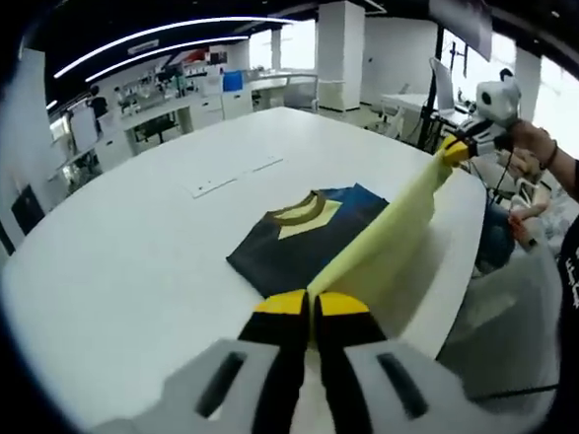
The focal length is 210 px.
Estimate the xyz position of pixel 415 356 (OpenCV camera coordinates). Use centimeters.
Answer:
(4.2, 5.0, 5.0)

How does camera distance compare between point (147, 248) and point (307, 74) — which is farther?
point (307, 74)

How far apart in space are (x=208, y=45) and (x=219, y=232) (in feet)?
26.613

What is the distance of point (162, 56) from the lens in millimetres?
4336

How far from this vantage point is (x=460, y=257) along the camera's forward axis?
0.300 meters

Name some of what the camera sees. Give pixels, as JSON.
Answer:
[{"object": "grey mesh chair", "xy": [501, 318]}, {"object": "white table", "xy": [131, 268]}]

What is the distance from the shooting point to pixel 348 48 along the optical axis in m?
3.152

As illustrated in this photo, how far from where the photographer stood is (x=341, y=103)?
3.750 m

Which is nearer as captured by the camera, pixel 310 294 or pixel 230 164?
pixel 310 294

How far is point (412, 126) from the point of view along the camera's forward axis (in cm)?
226.6

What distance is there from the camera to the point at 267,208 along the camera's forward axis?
446 mm

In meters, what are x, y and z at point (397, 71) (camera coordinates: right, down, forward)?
(2.455, -3.400, 3.498)

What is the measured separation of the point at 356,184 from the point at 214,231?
337 mm

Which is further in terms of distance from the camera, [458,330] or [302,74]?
[302,74]

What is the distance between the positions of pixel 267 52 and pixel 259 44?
0.539m

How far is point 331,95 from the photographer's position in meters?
3.748

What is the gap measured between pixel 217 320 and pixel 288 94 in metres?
2.826

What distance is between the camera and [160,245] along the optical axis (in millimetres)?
377
